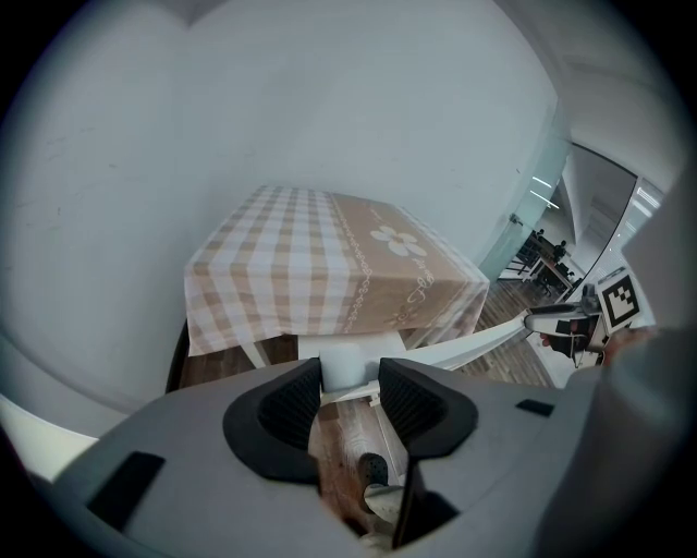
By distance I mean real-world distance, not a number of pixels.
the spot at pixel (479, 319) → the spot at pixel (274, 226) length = 200.4 centimeters
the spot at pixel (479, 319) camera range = 146.3 centimeters
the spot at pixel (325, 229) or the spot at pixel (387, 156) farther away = the spot at pixel (387, 156)
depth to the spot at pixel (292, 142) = 59.9 centimeters
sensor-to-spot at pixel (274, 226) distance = 37.7 centimeters
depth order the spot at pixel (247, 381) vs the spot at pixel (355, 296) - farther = the spot at pixel (355, 296)
